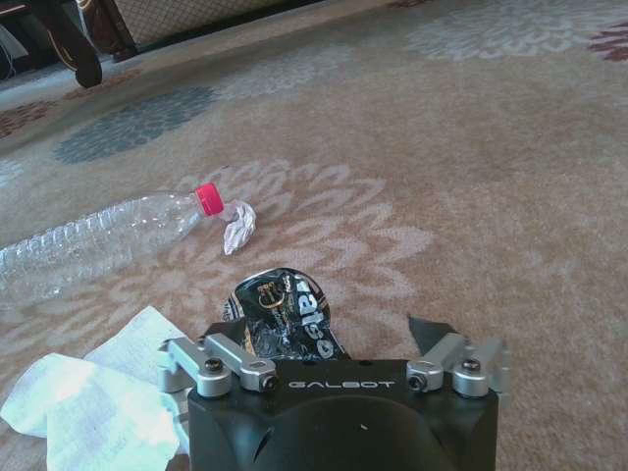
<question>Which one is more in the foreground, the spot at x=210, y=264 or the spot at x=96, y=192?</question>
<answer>The spot at x=210, y=264.</answer>
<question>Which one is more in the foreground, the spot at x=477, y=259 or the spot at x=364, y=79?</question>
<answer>The spot at x=477, y=259.</answer>
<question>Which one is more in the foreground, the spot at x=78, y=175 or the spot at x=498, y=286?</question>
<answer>The spot at x=498, y=286.</answer>
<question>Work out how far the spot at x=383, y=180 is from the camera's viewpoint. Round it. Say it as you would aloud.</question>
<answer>Thirty-nine centimetres.</answer>
